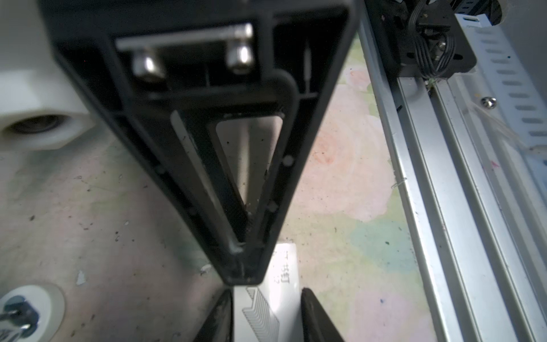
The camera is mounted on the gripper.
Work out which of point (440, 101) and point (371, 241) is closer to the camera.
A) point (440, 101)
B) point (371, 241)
B
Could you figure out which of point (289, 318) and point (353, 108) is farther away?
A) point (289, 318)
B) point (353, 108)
B
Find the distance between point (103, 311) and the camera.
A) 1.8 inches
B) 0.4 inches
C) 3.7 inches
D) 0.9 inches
C
